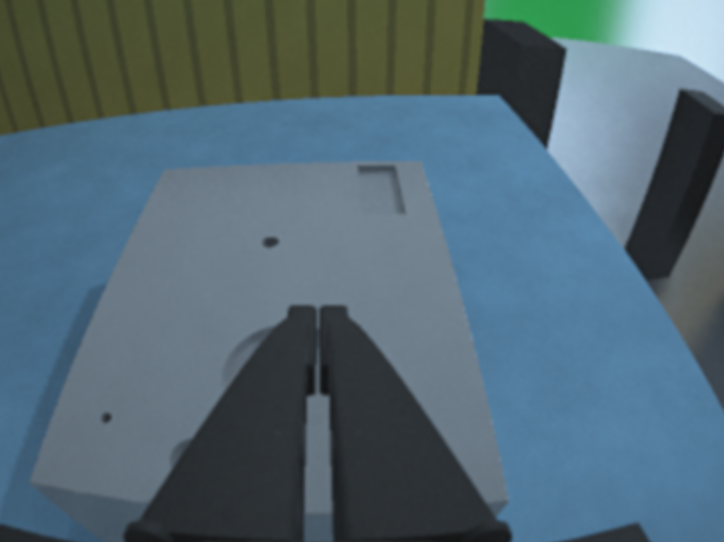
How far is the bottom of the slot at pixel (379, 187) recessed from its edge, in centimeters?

0.5 cm.

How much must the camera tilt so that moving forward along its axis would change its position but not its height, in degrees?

42 deg.

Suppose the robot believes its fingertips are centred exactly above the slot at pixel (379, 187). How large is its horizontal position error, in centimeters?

14.6 cm.

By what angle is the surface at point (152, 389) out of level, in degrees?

0 deg.

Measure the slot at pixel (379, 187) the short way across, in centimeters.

2.3 cm.

